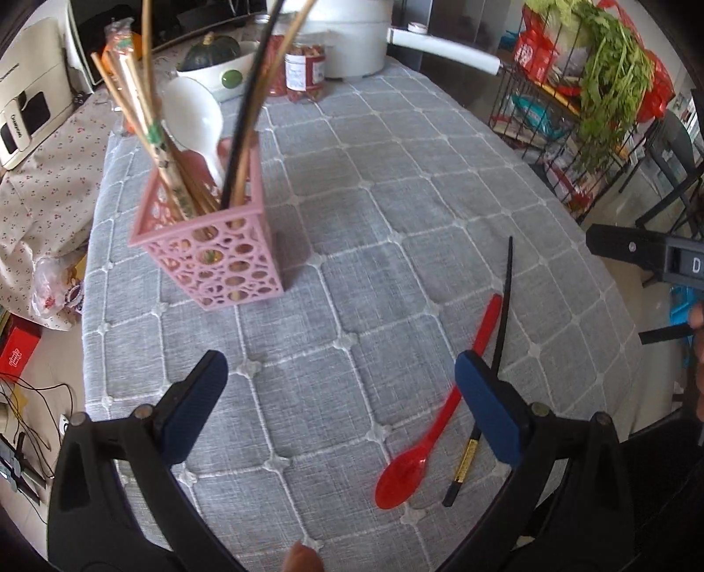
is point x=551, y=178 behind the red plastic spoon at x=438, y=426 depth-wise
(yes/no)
yes
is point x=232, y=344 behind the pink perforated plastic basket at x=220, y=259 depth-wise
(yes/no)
yes
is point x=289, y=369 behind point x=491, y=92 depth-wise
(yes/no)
no
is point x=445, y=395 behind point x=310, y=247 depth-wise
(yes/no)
no
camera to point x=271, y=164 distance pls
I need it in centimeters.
27.4 centimetres
